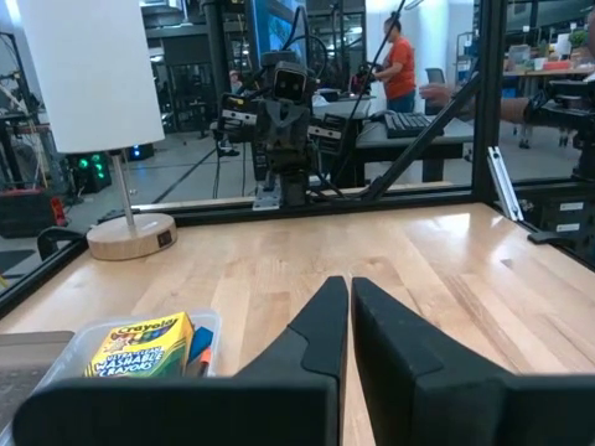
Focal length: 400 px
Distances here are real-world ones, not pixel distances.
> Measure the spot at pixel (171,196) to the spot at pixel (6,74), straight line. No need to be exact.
219 centimeters
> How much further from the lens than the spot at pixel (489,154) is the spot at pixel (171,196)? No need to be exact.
282 centimeters
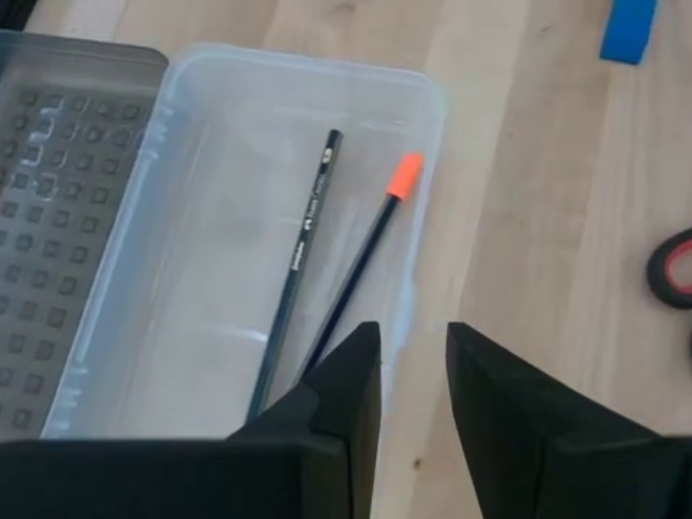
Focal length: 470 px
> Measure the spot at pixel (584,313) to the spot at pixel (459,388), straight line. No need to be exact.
14 centimeters
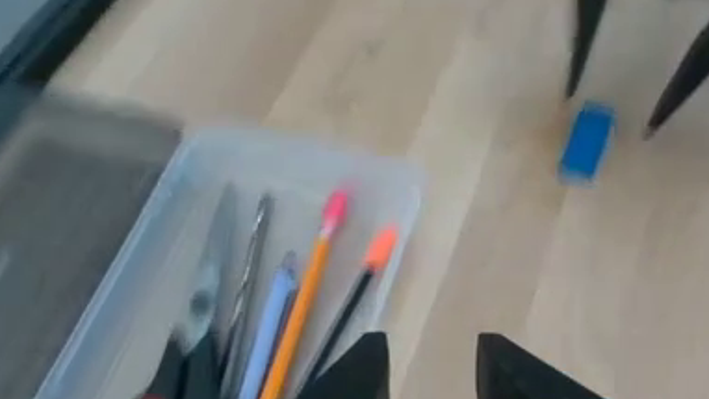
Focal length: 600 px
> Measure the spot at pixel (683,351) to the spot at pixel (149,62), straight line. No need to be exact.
37 centimeters
